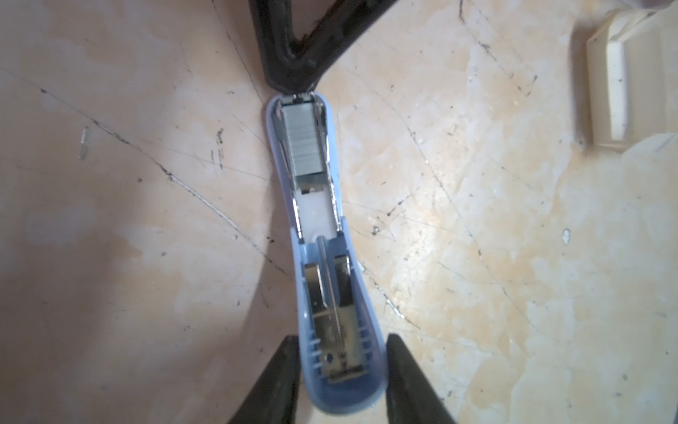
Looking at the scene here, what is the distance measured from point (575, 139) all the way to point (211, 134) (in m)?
0.19

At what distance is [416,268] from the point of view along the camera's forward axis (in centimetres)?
12.7

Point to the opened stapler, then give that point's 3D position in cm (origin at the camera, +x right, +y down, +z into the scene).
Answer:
[314, 255], at (-1.0, 1.7, 10.8)

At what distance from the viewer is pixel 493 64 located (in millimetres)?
130

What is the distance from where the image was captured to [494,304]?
0.13 m

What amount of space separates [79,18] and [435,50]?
15.3 cm

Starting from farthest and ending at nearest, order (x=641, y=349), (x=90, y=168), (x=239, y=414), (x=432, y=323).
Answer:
(x=641, y=349) → (x=432, y=323) → (x=90, y=168) → (x=239, y=414)

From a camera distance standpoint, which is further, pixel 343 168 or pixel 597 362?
pixel 597 362

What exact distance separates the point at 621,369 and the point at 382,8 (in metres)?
0.22

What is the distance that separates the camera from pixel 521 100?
0.13 meters

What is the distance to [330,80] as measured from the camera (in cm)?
11.8

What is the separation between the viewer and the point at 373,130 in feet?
0.40

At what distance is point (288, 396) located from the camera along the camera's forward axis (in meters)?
0.08

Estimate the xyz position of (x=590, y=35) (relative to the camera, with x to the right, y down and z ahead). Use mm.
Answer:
(140, -91, 138)

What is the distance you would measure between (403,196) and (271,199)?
0.06m

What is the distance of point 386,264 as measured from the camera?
0.12 meters

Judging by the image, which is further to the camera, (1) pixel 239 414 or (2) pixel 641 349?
(2) pixel 641 349

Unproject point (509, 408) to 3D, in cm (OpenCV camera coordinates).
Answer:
(8.9, 9.6, 13.8)
